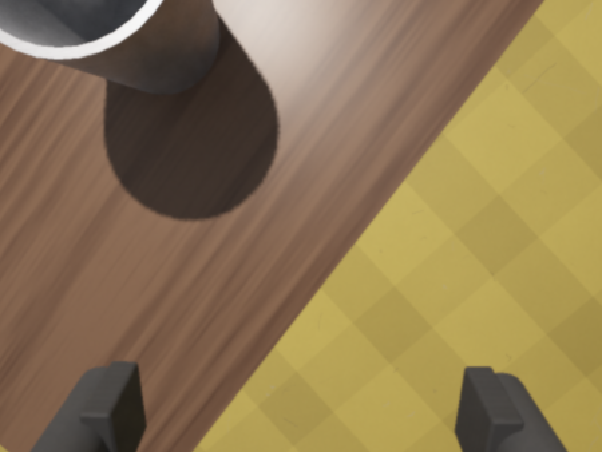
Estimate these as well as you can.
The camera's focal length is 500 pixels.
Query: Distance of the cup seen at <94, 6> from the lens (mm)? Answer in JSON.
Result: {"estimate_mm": 215}
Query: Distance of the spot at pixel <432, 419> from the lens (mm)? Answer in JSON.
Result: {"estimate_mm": 220}
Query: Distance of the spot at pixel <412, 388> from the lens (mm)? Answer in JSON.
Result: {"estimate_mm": 221}
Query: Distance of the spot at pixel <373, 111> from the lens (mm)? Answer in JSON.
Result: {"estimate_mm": 222}
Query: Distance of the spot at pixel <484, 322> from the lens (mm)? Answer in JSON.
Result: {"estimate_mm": 218}
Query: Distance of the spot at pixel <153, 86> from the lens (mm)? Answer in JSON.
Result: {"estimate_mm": 205}
